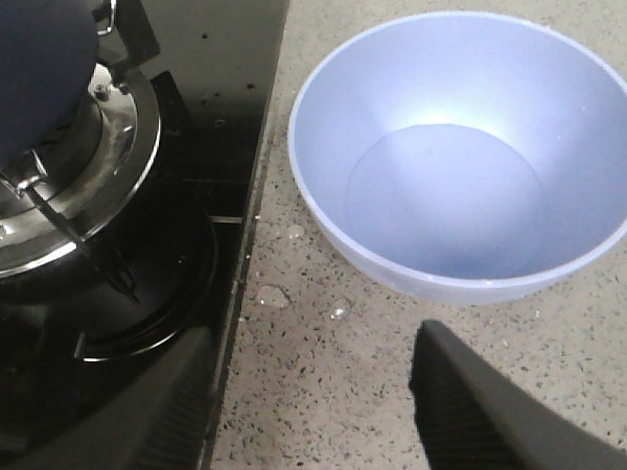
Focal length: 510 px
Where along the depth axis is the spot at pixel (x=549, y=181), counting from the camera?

It's roughly 27.0 cm from the lens.

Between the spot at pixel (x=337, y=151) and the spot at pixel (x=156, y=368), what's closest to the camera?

It's the spot at pixel (x=156, y=368).

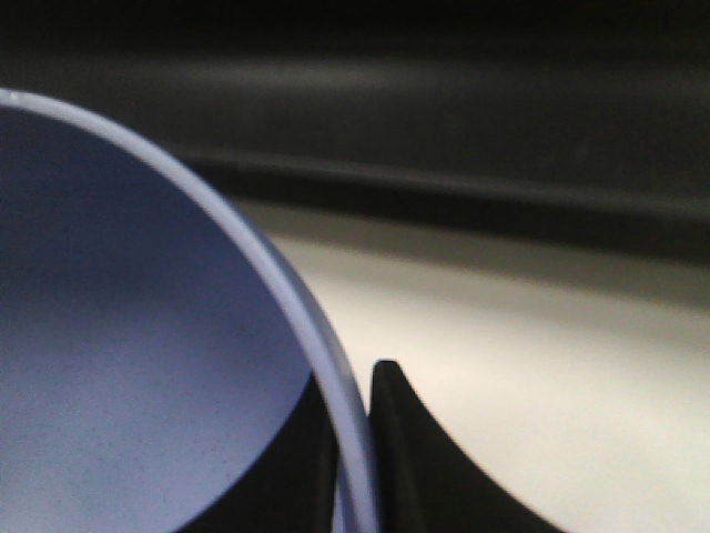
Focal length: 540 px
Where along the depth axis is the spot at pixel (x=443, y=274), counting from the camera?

It's roughly 33.9 cm from the lens.

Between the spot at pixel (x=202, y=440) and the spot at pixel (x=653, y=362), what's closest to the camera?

It's the spot at pixel (x=202, y=440).

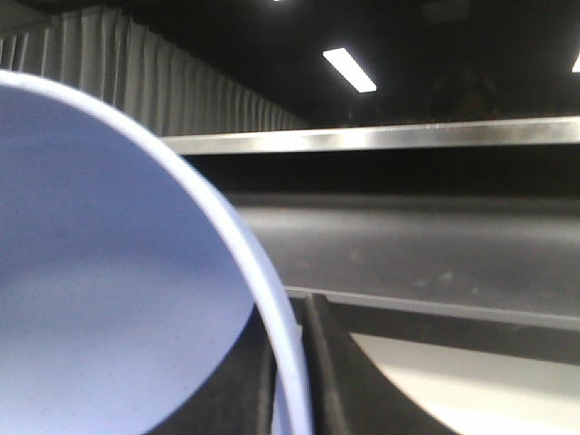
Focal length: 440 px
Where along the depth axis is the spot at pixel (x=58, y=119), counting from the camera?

It's roughly 10.9 cm from the lens.

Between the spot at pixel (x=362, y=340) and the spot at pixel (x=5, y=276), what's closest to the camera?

It's the spot at pixel (x=5, y=276).

